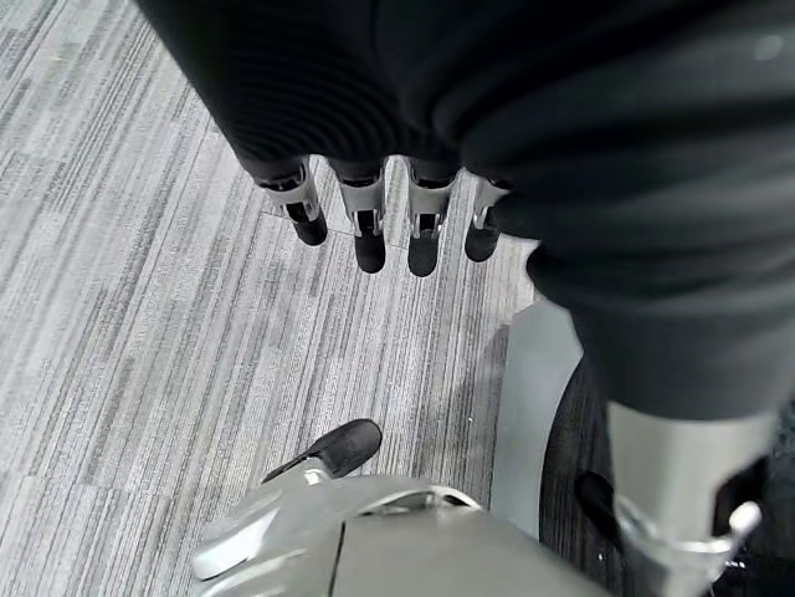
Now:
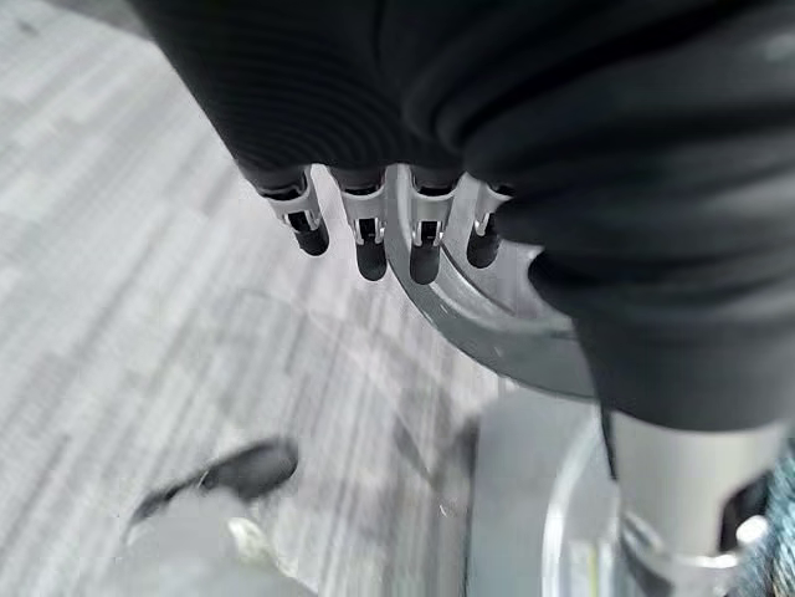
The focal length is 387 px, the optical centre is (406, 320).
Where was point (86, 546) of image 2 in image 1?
[177, 428]
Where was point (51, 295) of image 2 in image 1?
[118, 226]
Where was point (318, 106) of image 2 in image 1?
on the gripper
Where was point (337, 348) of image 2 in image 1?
hidden
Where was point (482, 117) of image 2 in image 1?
on the gripper
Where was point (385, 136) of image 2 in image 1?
on the gripper
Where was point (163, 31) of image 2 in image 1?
on the gripper
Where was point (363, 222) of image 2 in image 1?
on the gripper
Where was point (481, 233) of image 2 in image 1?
on the gripper
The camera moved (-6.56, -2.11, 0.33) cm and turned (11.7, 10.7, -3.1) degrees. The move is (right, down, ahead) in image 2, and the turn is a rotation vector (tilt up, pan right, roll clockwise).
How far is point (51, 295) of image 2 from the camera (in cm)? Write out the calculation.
Match in image 1: (118, 226)
Lens distortion: small
Corrected for the turn = (118, 226) rotated by (-11.7, -10.7, 3.1) degrees = (5, 278)
Parallax in x = 5 - 51 = -46 px
Pixels from centre = 5 - 406 = -401 px
Depth = (focal length × move right - pixels from centre × move ahead) / parallax = (387 × (-6.56) - (-401) × 0.33) / (-46) = (-2538.72 - (-132.33)) / (-46) = -2406.39 / (-46) = 52.3 cm
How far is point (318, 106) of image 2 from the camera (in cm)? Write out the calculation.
Match in image 1: it moves with the camera, so can't triangulate
Estimated depth ≈ 7.2 cm
